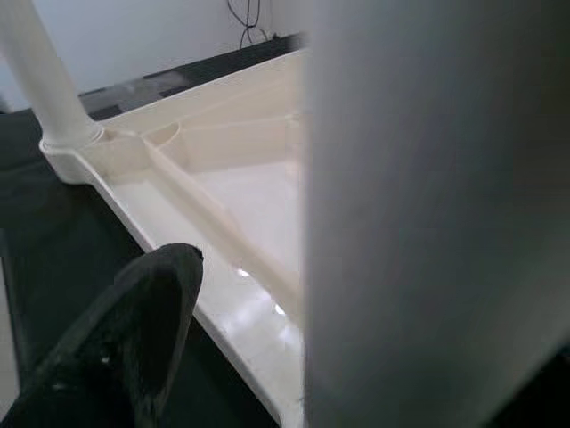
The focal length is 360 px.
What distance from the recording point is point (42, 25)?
0.271 metres

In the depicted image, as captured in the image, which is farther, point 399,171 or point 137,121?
point 137,121

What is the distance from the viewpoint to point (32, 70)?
267mm

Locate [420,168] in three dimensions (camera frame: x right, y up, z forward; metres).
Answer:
(0.029, 0.009, 0.077)

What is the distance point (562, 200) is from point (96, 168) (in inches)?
12.59

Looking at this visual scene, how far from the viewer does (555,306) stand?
0.207ft

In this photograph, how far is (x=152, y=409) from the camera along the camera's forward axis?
6.7 centimetres

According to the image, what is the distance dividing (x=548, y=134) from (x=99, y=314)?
0.086 meters

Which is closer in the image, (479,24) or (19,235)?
(479,24)

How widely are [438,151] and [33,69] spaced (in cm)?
30.7

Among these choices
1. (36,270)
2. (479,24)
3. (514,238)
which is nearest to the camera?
(514,238)

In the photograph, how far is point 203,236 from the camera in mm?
238

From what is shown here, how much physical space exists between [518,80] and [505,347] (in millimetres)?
63

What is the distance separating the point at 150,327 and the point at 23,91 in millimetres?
281

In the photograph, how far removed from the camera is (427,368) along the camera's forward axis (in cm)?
8.0

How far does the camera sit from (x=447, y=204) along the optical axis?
0.236ft

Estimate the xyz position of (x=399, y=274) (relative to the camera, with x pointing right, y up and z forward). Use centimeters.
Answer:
(2.6, -1.5, 8.2)

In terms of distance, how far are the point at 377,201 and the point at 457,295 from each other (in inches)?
0.96

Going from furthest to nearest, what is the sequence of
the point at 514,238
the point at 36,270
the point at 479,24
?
the point at 36,270
the point at 479,24
the point at 514,238

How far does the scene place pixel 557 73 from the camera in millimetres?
69

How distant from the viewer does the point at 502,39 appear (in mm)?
90

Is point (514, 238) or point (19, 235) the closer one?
point (514, 238)

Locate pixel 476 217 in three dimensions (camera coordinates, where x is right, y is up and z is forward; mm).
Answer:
(36, -1, 68)
